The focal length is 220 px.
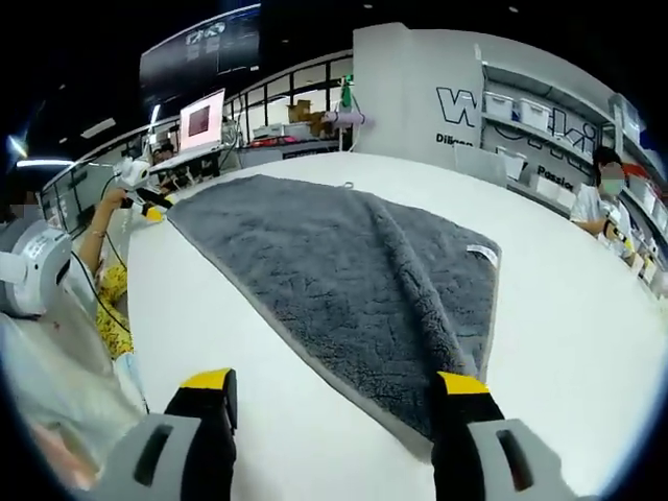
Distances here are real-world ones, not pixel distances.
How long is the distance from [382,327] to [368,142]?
305.0 centimetres

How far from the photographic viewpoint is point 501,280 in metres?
0.216

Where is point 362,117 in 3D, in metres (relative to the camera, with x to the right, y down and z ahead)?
(0.335, -1.821, 2.206)

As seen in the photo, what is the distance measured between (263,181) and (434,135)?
2.623 meters

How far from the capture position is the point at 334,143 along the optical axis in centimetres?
256.3

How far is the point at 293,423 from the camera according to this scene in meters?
0.108

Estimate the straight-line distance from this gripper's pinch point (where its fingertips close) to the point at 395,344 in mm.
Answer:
41

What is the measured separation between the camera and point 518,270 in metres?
0.231

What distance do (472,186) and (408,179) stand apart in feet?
0.883

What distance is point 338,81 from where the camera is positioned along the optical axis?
9.482 ft

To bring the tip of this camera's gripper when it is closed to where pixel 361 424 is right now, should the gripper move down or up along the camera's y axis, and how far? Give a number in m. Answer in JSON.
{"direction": "down", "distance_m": 0.039}

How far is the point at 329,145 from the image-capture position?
253.2 centimetres

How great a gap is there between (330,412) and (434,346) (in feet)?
0.282

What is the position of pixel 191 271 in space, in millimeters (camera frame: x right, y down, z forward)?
(-180, 6, 234)

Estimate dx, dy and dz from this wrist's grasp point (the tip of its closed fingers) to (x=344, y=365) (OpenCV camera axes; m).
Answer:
(-0.004, 0.013, 0.013)

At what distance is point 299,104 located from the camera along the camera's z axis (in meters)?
2.362

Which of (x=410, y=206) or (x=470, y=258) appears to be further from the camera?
(x=410, y=206)

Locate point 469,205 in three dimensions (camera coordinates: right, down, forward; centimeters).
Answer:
(32.9, -15.3, 45.3)

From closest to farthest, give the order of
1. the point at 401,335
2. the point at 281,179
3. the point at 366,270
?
the point at 401,335 → the point at 366,270 → the point at 281,179

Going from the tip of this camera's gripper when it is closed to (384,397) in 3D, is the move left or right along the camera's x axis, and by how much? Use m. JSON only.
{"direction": "right", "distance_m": 0.020}

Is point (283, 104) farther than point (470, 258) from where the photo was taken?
Yes

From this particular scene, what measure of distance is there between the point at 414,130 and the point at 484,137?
3.005ft

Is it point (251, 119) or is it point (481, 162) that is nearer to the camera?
point (481, 162)

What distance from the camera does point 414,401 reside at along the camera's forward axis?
114mm

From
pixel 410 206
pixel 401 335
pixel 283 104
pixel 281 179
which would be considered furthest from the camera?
pixel 283 104

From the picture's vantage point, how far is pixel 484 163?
3.827 feet

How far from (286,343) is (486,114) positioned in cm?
233.9
